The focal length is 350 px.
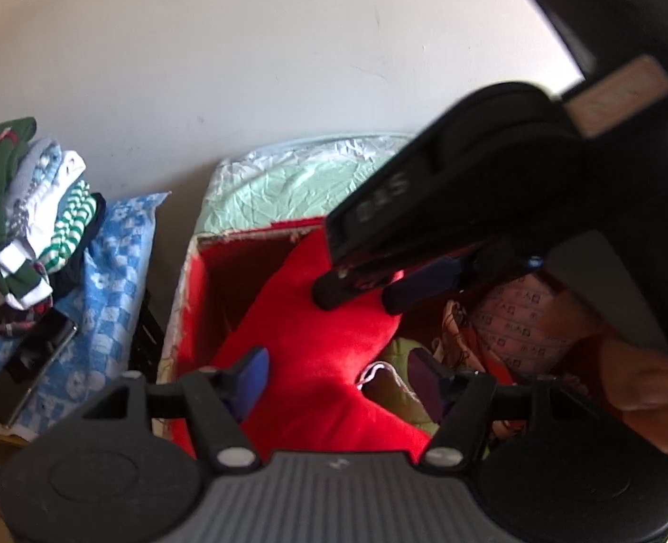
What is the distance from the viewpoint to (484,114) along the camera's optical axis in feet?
0.22

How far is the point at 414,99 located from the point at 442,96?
1.99 inches

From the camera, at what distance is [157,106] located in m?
0.47

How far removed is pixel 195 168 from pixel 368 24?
0.37m

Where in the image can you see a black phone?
(32, 370)

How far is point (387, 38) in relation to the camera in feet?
1.48

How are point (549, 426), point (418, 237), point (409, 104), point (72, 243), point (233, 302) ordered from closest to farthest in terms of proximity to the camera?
point (549, 426)
point (418, 237)
point (233, 302)
point (72, 243)
point (409, 104)

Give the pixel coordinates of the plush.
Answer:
(312, 332)

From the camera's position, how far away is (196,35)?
1.342 feet

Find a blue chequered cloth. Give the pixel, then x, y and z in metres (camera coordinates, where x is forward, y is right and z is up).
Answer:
(108, 257), at (0.401, -0.299, 0.019)

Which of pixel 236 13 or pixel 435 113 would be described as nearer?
pixel 236 13

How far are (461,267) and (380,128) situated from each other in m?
0.46

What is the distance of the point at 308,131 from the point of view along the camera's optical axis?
0.55 m

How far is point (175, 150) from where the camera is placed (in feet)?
1.75

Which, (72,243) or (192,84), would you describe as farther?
(192,84)

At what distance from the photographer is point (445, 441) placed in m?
0.07

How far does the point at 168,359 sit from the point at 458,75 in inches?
22.92

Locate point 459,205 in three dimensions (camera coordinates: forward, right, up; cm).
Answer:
(8.4, 3.2, 1.7)

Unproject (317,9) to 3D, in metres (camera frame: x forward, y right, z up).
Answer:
(0.410, -0.027, 0.380)

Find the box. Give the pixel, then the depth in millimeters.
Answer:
[189,285], 178 millimeters

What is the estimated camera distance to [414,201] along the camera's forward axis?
0.08 metres
